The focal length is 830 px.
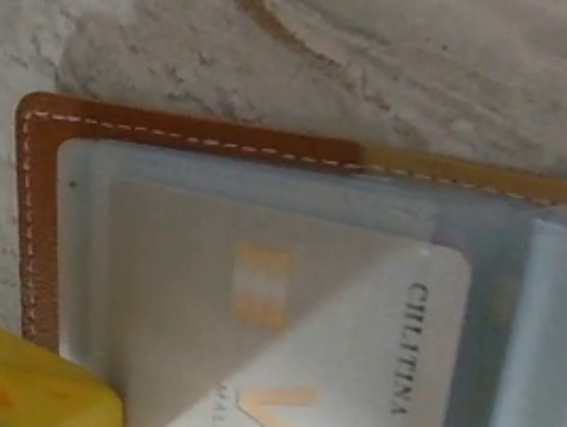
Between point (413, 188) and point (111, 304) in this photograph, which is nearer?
point (413, 188)

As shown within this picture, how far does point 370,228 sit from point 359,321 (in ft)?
0.040

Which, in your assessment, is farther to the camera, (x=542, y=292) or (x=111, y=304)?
(x=111, y=304)

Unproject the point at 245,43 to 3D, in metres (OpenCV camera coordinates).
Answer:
(-0.006, -0.023, 0.118)

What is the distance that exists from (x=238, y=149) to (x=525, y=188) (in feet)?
0.128

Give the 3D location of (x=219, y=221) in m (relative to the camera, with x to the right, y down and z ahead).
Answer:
(-0.009, 0.001, 0.117)

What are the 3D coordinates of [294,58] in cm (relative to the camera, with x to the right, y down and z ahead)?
(0.1, -2.0, 11.5)

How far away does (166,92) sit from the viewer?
0.412 feet

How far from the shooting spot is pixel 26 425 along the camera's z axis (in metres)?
0.101

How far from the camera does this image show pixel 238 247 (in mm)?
116

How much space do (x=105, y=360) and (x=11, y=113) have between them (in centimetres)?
4.5

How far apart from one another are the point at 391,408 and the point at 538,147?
0.120ft

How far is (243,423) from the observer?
0.394 feet

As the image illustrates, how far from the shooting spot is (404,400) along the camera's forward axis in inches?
4.20

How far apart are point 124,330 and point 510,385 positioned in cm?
5.9

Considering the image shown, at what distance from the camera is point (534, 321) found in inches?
3.86

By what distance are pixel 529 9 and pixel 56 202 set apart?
0.077m

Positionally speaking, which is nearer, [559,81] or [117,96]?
[559,81]

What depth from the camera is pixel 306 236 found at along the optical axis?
11.0cm

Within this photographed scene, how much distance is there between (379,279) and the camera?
10.6cm

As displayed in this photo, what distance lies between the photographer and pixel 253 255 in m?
0.115
